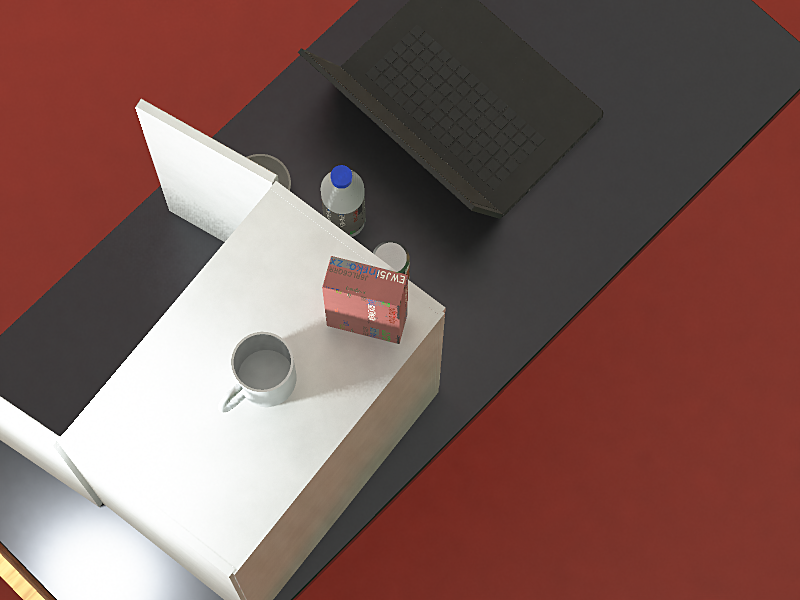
Operator: distance from pixel column 317, row 383 to the bottle seen at column 344, row 200 (metres)?
Robot: About 0.43 m, straight-line.
Operator: I'm wondering how far pixel column 381, row 211 is from the box seen at column 365, row 299. Use metres.
Robot: They're about 0.66 m apart.
Operator: Tell me the distance from the camera to pixel column 491, row 82. Use metres.
Robot: Roughly 3.15 m.
Operator: The bottle seen at column 344, row 200 is how far from the camera (metres)?
Robot: Around 2.96 m.
Operator: The mug seen at column 260, row 372 — depth (metres)?
Robot: Approximately 2.60 m.
